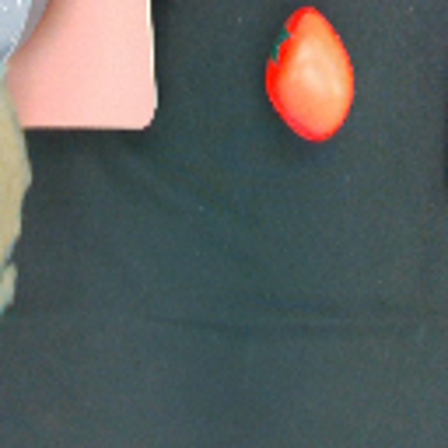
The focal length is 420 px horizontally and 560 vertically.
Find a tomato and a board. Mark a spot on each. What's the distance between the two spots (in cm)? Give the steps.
Tomato: at (309, 71), depth ≈ 28.2 cm
Board: at (78, 71), depth ≈ 26.9 cm
Gap in the image plane ≈ 14.7 cm
Depth gap = 28.2 - 26.9 = 1.3 cm
Distance = √(gap in the image plane² + depth gap²) = √(14.7² + 1.3²) = 14.8 cm
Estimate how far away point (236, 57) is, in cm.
30.8
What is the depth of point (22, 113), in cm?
27.3
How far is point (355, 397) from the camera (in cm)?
39.0
